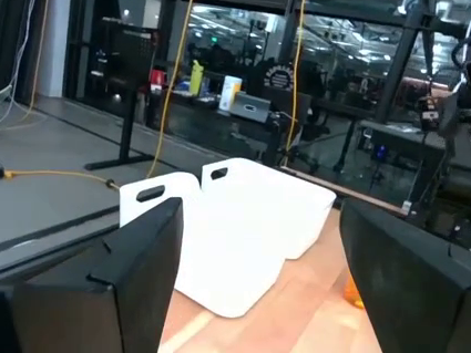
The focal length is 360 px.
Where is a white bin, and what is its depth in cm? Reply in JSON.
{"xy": [232, 259], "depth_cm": 47.7}
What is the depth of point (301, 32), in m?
2.594
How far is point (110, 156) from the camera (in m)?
3.325
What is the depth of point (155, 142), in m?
3.819
